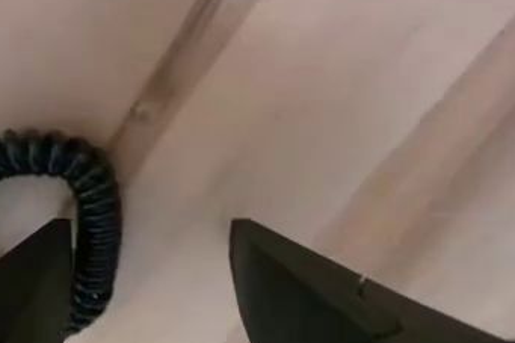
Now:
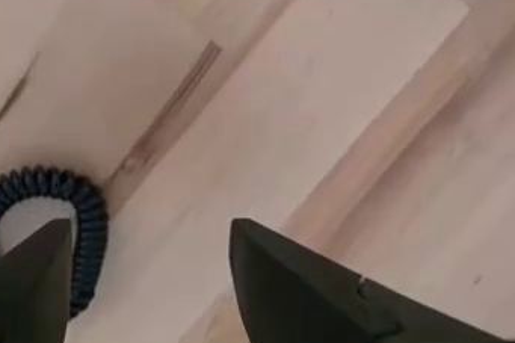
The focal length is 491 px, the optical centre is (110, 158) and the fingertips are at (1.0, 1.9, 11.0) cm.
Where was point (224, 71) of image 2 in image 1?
out of view
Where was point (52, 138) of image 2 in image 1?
[25, 86]
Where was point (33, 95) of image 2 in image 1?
out of view
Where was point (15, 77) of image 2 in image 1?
out of view
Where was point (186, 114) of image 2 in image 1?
[222, 23]
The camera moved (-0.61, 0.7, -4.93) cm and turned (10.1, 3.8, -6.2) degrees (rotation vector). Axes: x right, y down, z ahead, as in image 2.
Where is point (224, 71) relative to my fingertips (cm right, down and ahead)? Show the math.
Match in image 1: out of view, so can't triangulate
Estimated depth ≈ 14.6 cm
Right of the camera = (x - centre x) · depth / focal length = (224 - 110) · 14.6 / 491 = 3.4 cm
Down from the camera = (y - centre y) · depth / focal length = (71 - 158) · 14.6 / 491 = -2.6 cm
Offset = (right, down, depth) - fingertips = (3.4, -2.6, 14.6) - (1.0, 1.9, 11.0) = (2.4, -4.5, 3.6) cm
Would closing now pinch that exact spot? no
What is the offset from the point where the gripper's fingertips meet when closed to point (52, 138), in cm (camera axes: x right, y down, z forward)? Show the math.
Match in image 1: (25, 86)
Lens distortion: small
Without the rotation = (25, 86) rotated by (-10.1, -3.8, 6.2) degrees = (-4, 162)
Shift in x = -4 - 52 = -56 px
Pixels from centre = -4 - 110 = -114 px
Depth = (focal length · move right - pixels from centre · move ahead) / shift = (491 · (-0.61) - (-114) · (-4.93)) / (-56) = (-299.51 - 562.02) / (-56) = -861.53 / (-56) = 15.4 cm
Right of the camera = (x - centre x) · depth / focal length = (52 - 110) · 15.4 / 491 = -1.8 cm
Down from the camera = (y - centre y) · depth / focal length = (138 - 158) · 15.4 / 491 = -0.6 cm
Offset = (right, down, depth) - fingertips = (-1.8, -0.6, 15.4) - (1.0, 1.9, 11.0) = (-2.8, -2.5, 4.4) cm
Would closing now pinch that exact spot? no
